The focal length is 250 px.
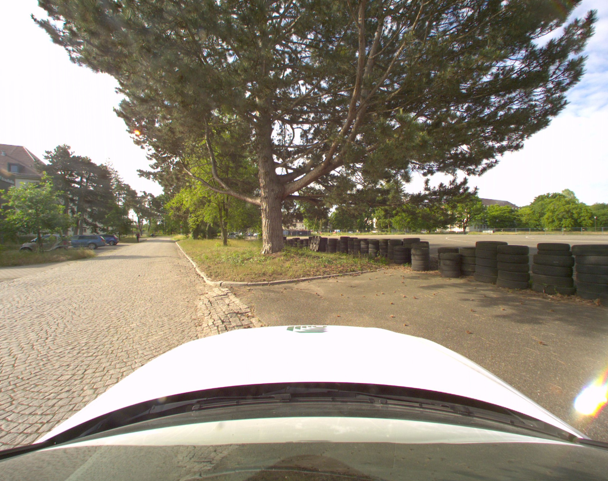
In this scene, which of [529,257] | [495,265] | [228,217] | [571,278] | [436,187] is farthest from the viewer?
[228,217]

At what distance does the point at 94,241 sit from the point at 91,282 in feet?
75.8

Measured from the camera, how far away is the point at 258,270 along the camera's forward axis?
26.3ft

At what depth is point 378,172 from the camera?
16.2ft

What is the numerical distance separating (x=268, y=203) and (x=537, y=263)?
9.01m

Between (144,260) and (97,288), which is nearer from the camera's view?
(97,288)

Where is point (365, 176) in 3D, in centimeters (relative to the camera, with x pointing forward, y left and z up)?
(523, -133, 135)

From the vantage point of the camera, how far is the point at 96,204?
158ft

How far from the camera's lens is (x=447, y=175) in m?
9.76

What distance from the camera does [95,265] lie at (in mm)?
12396

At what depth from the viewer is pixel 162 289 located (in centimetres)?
686

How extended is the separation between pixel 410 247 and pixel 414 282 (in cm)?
430

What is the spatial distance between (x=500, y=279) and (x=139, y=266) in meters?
14.0

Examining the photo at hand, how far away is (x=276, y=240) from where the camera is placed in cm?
1107

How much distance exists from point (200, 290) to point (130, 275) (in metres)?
4.09

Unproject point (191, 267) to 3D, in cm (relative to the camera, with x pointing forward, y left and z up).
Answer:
(1169, 529, -122)

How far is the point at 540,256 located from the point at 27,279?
50.9ft

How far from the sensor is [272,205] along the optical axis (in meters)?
11.0

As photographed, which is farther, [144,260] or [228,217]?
[228,217]

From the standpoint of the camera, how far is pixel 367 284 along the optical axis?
6890 millimetres

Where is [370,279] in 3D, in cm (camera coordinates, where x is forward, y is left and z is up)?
(763, -203, -118)

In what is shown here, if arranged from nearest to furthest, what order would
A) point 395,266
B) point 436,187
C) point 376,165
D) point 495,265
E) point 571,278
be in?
point 376,165 < point 571,278 < point 495,265 < point 395,266 < point 436,187
